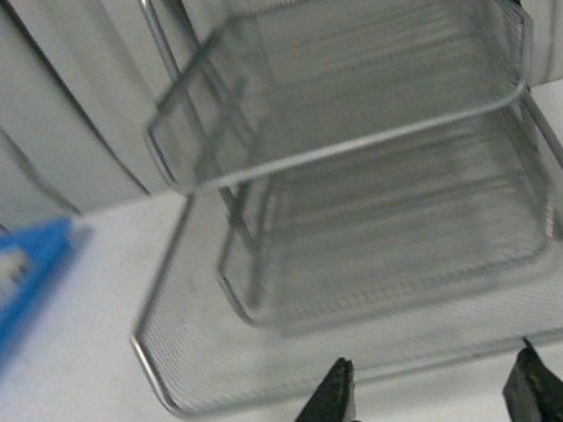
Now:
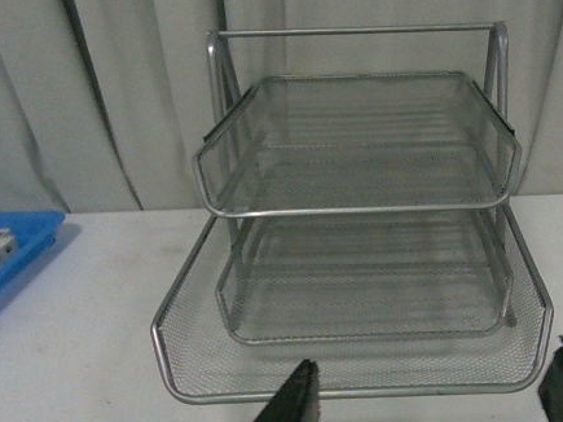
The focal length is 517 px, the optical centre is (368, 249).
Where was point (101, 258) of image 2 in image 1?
[115, 256]
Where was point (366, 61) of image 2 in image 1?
out of view
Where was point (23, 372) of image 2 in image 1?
[55, 394]
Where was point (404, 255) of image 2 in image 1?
[427, 182]
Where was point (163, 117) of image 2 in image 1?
[137, 91]
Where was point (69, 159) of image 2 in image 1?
[59, 160]
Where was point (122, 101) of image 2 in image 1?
[88, 85]
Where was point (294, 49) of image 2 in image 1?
out of view
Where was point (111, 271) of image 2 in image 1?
[126, 268]
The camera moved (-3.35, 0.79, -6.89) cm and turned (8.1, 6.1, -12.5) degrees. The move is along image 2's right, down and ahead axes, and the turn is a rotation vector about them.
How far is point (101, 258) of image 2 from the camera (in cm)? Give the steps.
Match in image 1: (115, 256)
Lens distortion: small
Corrected for the turn = (115, 256) rotated by (-8.1, -6.1, 12.5) degrees = (38, 267)
Parallax in x = 38 - 101 = -63 px
Pixels from centre = 38 - 368 = -330 px
Depth = (focal length × move right - pixels from centre × move ahead) / parallax = (517 × (-3.35) - (-330) × (-6.89)) / (-63) = (-1731.95 - 2273.7) / (-63) = -4005.65 / (-63) = 63.6 cm
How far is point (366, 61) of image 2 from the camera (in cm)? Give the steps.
Match in image 1: out of view, so can't triangulate
Estimated depth ≈ 64.4 cm
